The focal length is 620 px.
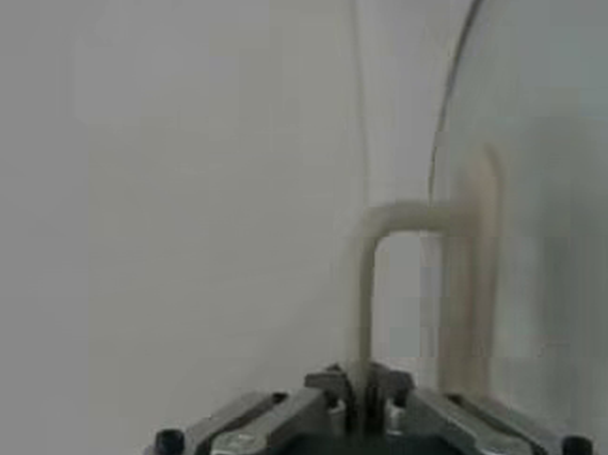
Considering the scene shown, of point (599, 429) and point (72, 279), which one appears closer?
point (599, 429)

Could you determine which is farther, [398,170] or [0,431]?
[0,431]

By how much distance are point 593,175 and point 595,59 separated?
0.125 ft

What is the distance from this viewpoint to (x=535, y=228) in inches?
10.37

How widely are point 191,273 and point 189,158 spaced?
0.345 ft

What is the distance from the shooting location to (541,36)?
226mm

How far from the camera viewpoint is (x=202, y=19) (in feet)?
1.699

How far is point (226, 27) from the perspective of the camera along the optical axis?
521 millimetres

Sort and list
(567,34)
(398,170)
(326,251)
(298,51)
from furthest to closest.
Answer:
(326,251)
(298,51)
(398,170)
(567,34)

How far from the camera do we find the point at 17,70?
514 millimetres

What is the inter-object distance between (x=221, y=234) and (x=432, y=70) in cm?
27.2

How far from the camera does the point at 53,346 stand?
1.889 ft

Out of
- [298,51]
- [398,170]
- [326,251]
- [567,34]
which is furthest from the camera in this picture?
[326,251]

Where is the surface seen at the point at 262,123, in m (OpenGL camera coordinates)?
(-0.036, 0.091, -0.544)

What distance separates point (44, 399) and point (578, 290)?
51.9 centimetres

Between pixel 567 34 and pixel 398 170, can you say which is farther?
pixel 398 170

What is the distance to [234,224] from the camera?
1.850ft

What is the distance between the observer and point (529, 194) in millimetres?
262

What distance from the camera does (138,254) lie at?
1.843ft

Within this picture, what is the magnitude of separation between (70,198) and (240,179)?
146 mm

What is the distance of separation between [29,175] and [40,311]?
0.123m

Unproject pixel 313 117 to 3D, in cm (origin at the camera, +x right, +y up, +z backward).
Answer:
(0.9, 9.7, -54.7)

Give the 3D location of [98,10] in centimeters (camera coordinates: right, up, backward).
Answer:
(-16.6, 17.7, -50.9)
